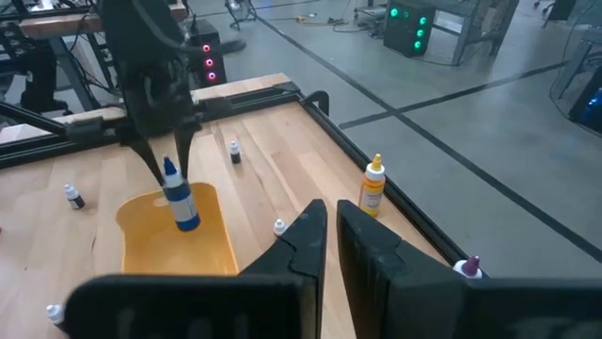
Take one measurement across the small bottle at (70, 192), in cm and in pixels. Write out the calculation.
Real span ≈ 4.6 cm
Endpoints: (65, 184), (80, 207)
Apparent span = √((80 - 65)² + (207 - 184)²) = 27 px
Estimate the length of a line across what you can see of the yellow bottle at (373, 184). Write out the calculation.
Real span ≈ 3.5 cm
Endpoints: (362, 182), (384, 187)
Apparent span = √((384 - 362)² + (187 - 182)²) = 23 px
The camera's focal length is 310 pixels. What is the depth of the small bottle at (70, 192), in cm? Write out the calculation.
Depth = focal length × real span / apparent span = 310 × 4.6 / 27 = 52.8 cm
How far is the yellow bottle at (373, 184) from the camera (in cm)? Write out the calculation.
Depth = focal length × real span / apparent span = 310 × 3.5 / 23 = 47.2 cm
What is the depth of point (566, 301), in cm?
3.4
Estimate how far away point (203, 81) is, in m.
2.795
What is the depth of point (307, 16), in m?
4.699
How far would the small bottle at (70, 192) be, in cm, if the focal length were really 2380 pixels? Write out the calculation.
Depth = focal length × real span / apparent span = 2380 × 4.6 / 27 = 405.5 cm
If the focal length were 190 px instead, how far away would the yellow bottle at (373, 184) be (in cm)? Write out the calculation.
Depth = focal length × real span / apparent span = 190 × 3.5 / 23 = 28.9 cm
